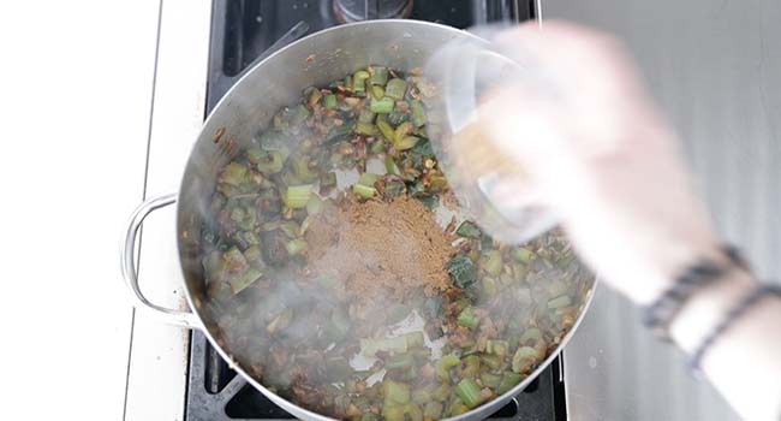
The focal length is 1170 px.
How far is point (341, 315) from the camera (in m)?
0.959
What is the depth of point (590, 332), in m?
0.935
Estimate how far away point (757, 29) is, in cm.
77.2
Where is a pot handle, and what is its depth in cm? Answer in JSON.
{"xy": [133, 273], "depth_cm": 85.6}
